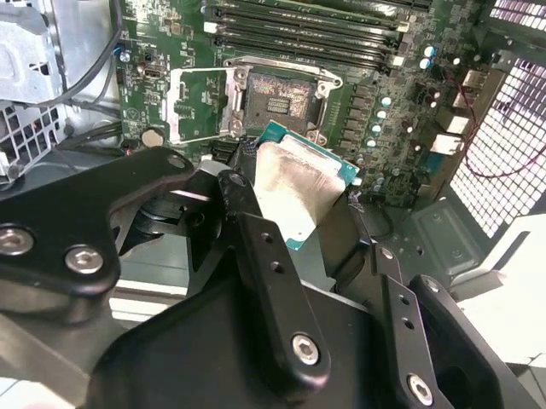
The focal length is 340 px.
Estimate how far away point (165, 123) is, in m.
0.32
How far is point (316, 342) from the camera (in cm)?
6.4
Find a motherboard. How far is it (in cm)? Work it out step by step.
Location: (347, 72)
Edges: (121, 103), (456, 103)
Apparent size = 456 - 121 = 335 px
Actual size ≈ 29.3 cm
Depth = focal length · actual size / apparent size = 340 · 29.3 / 335 = 29.7 cm
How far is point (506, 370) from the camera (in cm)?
8.6
